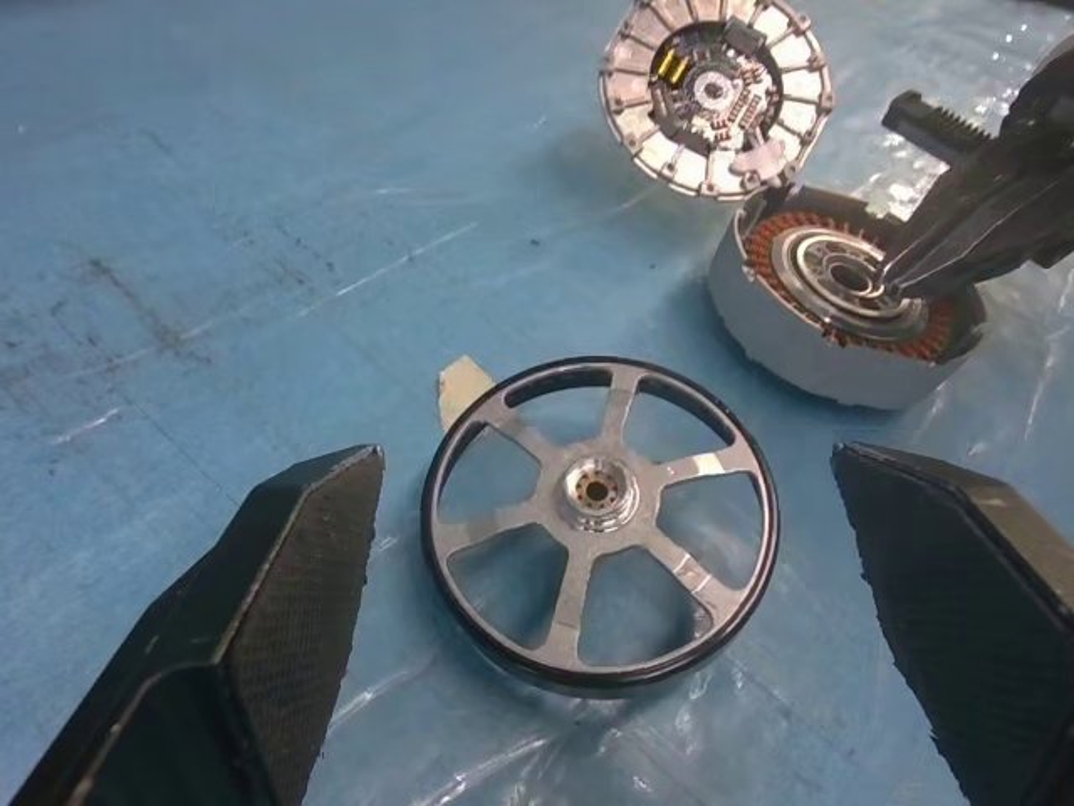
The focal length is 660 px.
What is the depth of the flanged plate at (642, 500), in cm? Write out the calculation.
True size ≈ 8.1 cm
Edge pixels: (446, 599), (756, 444)
Size in pixels = √((756 - 446)² + (599 - 444)²) = 347 px
Depth = focal length × true size / size in pixels = 660 × 8.1 / 347 = 15.4 cm
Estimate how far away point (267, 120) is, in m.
0.265
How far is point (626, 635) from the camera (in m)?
0.164
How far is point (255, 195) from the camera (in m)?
0.236
